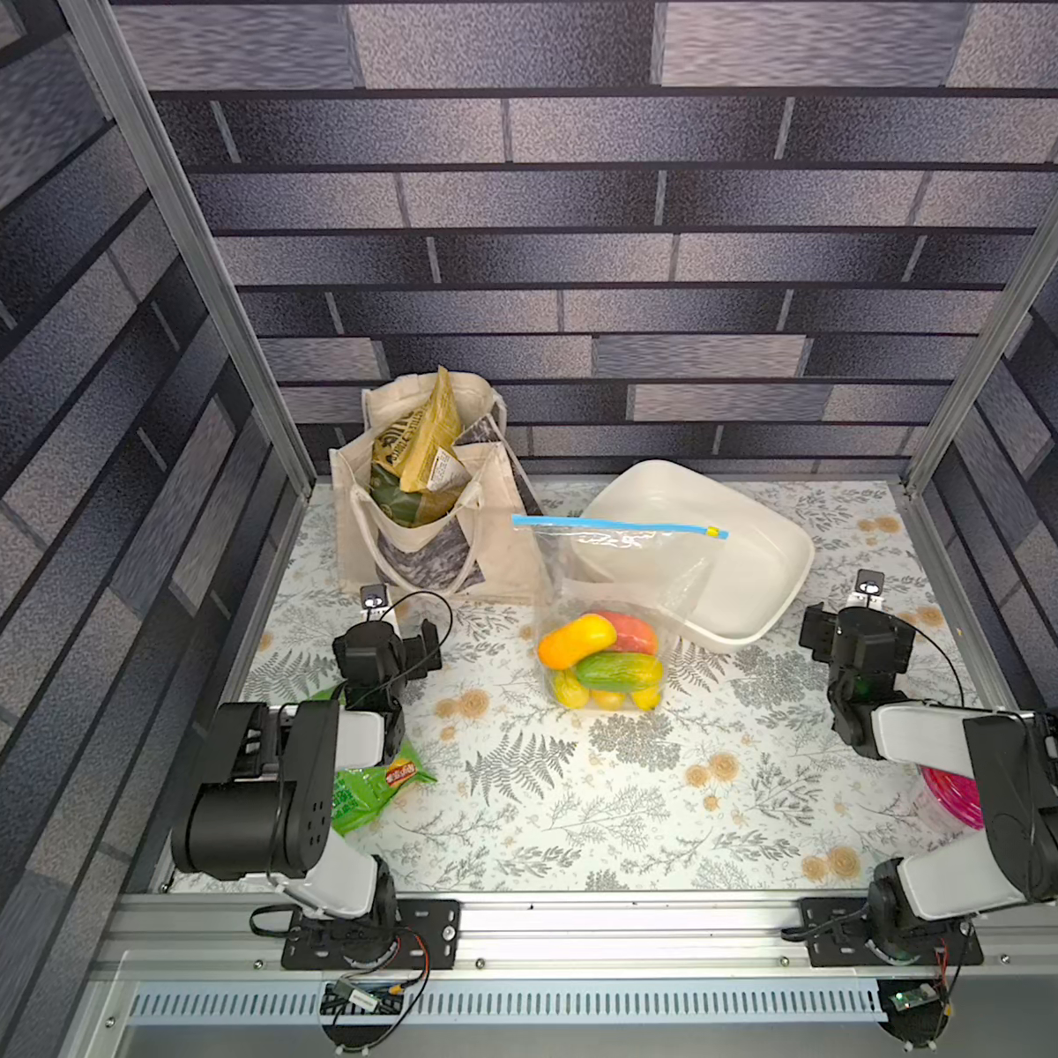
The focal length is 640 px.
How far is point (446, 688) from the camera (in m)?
0.963
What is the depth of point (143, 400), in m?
0.811
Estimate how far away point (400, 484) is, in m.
0.897
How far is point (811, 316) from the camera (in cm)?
102.3
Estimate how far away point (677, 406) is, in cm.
115.7
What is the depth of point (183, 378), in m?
0.901
